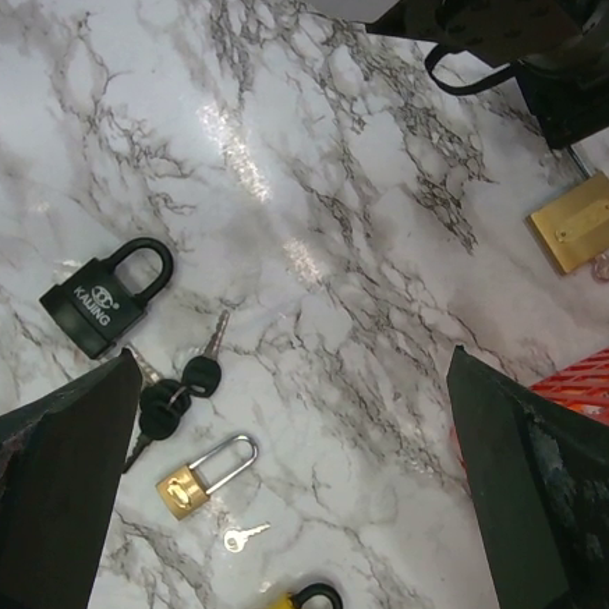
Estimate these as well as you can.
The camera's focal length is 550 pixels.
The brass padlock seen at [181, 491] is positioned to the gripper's left.
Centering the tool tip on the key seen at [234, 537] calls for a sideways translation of 0.050 metres left.
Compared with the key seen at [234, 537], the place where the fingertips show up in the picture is higher.
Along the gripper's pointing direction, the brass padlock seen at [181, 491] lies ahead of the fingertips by 0.059 metres.
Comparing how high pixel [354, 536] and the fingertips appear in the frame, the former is lower.
